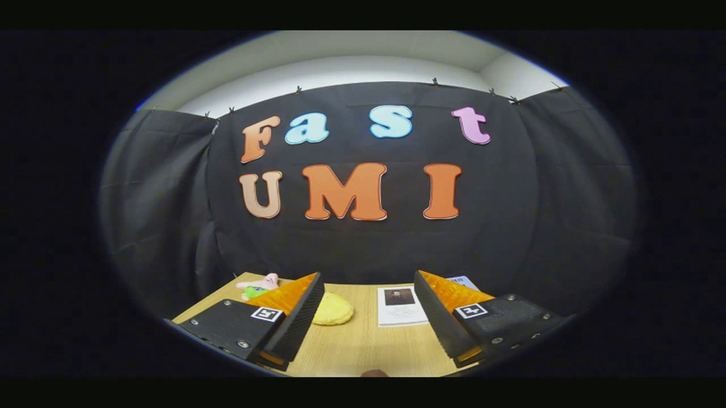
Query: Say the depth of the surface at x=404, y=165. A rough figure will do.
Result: 66 cm
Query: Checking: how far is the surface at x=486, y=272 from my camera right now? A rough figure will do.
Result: 73 cm
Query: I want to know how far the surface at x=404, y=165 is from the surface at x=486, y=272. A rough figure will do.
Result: 70 cm
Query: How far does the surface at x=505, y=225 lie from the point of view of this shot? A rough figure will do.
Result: 68 cm
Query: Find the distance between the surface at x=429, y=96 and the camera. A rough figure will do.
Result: 60 cm
